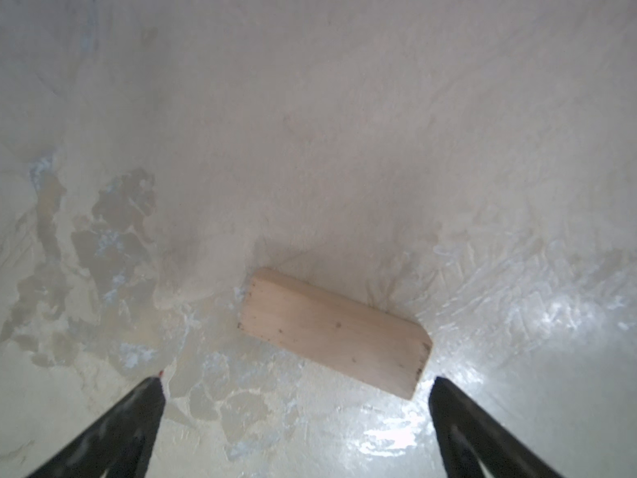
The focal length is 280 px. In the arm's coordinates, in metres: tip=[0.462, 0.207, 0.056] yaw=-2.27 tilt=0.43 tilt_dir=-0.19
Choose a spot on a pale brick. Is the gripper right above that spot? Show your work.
Pale brick: pixel (333, 332)
Spot straight below the gripper: (305, 365)
Offset right in the picture: about 0.012 m
Offset up in the picture: about 0.014 m
Picture right, in the arm's axes = (cos(yaw), sin(yaw)) = (cos(-2.27), sin(-2.27)) = (-0.644, -0.765)
Picture up, in the arm's axes = (-sin(yaw), cos(yaw)) = (0.765, -0.644)
Move = offset right * picture right + offset up * picture up = 0.012 * (-0.644, -0.765) + 0.014 * (0.765, -0.644) = (0.003, -0.018) m
Target = tip + move = (0.462, 0.207) + (0.003, -0.018) = (0.465, 0.189) m
Length of the move = sqrt(0.003^2 + (-0.018)^2) = 0.018 m
Lined up (within 0.02 m)? 0.018 < 0.02, so yes
